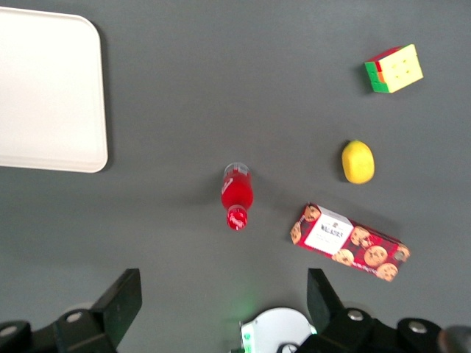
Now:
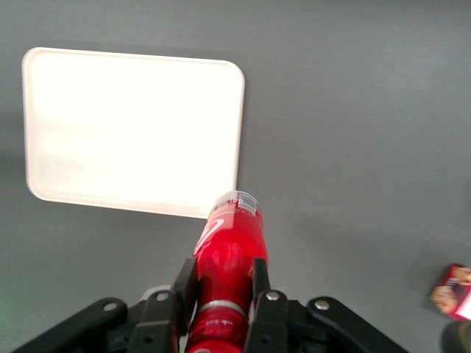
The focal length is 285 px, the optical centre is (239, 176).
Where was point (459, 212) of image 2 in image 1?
[310, 160]
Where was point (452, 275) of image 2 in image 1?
[304, 213]
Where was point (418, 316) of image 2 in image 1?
[281, 247]
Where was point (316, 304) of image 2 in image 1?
on the gripper
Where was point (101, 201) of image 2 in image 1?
out of view
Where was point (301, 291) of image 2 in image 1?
[181, 232]
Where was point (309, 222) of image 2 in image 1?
[181, 172]
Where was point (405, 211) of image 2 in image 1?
[265, 160]
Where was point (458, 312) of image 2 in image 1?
[304, 241]
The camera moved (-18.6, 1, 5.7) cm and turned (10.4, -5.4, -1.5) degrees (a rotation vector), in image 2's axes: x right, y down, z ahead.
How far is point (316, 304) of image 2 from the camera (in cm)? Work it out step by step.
Match in image 1: it moves with the camera, so can't triangulate
Estimated depth ≈ 10.3 cm
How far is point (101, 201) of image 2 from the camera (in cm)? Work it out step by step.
Match in image 1: out of view, so can't triangulate
Estimated depth ≈ 51.9 cm
